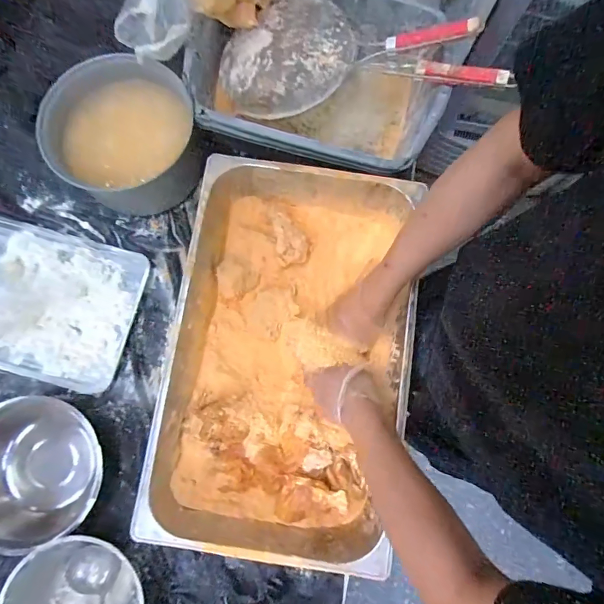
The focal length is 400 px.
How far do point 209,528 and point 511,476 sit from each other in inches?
14.98

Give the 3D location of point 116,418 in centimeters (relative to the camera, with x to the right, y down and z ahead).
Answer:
(-30.5, 19.1, 65.4)

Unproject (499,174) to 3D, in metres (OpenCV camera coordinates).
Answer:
(0.196, -0.127, 0.396)

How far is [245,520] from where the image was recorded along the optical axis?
56.3cm

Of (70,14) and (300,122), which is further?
(70,14)

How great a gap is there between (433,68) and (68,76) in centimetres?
54.6

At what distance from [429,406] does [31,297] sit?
2.081 feet

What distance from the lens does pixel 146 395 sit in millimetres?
661

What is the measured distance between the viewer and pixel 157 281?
27.50 inches

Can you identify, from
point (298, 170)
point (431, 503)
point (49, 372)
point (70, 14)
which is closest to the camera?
point (431, 503)

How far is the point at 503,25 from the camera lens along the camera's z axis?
0.98 metres

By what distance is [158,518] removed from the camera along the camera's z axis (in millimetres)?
502

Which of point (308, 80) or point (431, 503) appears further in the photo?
point (308, 80)

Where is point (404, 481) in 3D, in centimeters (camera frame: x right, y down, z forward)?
(11.2, 19.7, 43.7)

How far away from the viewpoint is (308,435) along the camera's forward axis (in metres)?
0.59

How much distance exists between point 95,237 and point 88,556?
509 millimetres

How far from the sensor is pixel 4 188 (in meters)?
0.72

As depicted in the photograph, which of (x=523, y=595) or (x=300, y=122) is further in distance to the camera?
(x=300, y=122)

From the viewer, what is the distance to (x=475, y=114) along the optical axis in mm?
646

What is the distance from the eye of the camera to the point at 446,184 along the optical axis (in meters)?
0.44

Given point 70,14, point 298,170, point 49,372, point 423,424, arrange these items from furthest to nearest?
point 70,14 → point 49,372 → point 298,170 → point 423,424

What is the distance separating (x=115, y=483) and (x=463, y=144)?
0.80 meters
